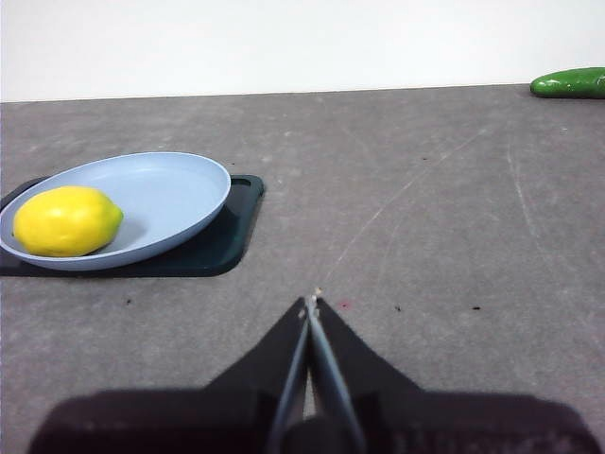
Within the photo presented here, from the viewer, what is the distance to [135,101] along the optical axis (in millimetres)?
757

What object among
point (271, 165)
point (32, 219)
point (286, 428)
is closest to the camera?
point (286, 428)

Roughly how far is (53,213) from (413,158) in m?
0.368

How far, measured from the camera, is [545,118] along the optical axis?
0.579 m

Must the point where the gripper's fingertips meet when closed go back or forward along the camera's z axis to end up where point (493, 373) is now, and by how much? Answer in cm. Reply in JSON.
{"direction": "forward", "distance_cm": 12.6}

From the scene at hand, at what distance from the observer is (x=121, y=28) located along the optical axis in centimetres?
72.1

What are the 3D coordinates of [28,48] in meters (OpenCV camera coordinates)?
(-0.493, -0.311, 0.747)

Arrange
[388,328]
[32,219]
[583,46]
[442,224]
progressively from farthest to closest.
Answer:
1. [583,46]
2. [442,224]
3. [32,219]
4. [388,328]

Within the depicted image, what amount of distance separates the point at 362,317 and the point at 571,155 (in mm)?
350

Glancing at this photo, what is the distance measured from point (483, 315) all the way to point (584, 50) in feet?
2.022

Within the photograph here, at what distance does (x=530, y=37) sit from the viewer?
2.236ft

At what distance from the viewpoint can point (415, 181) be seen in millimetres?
451

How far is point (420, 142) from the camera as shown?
0.537 metres

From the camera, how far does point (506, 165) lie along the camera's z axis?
1.540ft

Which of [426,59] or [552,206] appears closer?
[552,206]

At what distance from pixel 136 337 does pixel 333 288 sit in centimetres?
14.0

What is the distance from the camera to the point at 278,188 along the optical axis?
1.491 ft

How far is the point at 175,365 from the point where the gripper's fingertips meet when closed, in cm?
17.6

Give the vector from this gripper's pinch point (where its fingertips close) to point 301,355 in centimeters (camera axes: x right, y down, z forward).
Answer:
(-0.3, 0.1, -2.2)

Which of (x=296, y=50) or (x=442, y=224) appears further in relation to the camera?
(x=296, y=50)

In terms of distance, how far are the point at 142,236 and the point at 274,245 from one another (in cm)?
11.6

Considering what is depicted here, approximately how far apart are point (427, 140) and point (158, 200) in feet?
1.093

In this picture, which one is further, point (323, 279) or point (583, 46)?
point (583, 46)

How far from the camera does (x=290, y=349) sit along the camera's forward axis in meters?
0.094

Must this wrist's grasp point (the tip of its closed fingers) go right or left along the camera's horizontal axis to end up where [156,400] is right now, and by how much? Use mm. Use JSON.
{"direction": "left", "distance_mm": 21}

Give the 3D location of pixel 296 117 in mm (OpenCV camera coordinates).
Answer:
(-21, -163, 643)

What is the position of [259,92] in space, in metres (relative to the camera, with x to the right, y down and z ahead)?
(-0.090, -0.239, 0.761)
